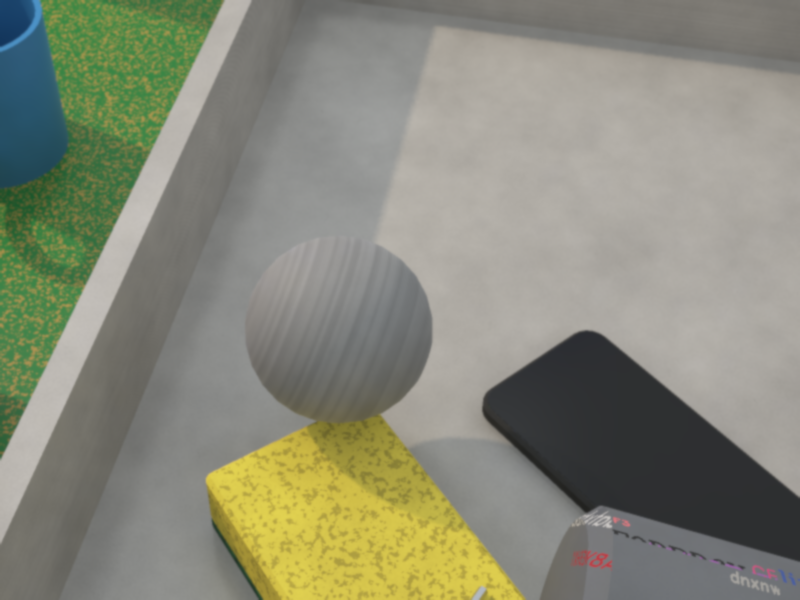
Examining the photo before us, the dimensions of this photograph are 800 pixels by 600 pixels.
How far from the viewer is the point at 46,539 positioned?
45.9 centimetres

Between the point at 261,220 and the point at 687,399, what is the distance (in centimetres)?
22.4

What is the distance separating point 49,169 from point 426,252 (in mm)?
201

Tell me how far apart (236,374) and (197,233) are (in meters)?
0.078

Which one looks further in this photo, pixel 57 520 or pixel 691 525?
pixel 691 525

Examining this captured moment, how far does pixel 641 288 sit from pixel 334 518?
0.692ft

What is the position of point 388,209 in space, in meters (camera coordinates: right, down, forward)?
(-0.006, -0.045, 0.635)

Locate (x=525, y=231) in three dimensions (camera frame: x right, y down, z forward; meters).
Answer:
(0.062, -0.034, 0.628)

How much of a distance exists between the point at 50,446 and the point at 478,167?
0.293 metres

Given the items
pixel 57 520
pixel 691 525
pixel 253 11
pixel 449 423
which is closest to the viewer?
pixel 57 520

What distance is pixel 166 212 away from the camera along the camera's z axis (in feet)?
1.781

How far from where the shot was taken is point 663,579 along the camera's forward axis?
386mm

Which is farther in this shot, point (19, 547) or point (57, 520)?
point (57, 520)

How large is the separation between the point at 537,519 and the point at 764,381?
0.131 metres

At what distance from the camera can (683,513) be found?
1.669ft

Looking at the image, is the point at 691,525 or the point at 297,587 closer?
the point at 297,587

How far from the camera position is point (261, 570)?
46.1cm

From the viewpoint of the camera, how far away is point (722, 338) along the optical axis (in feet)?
1.915

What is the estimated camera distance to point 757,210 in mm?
643

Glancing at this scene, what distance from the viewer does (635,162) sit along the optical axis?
0.665m

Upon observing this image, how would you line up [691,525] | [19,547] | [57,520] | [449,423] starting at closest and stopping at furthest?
[19,547]
[57,520]
[691,525]
[449,423]

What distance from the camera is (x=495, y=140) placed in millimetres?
674

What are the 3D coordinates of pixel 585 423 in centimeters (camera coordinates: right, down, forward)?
(7.9, 5.3, 53.8)
